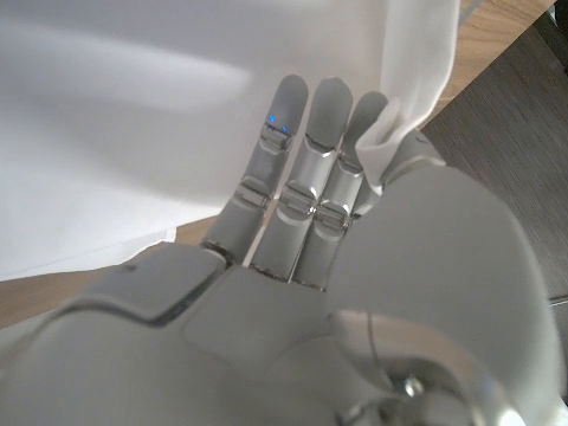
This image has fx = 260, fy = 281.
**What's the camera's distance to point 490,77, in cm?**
129.0 centimetres

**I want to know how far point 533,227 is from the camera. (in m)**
1.271 metres

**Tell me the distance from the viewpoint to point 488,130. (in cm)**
134.7 centimetres

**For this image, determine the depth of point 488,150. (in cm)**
136.8 centimetres

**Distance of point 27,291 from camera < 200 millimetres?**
no

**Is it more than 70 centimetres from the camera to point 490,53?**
no

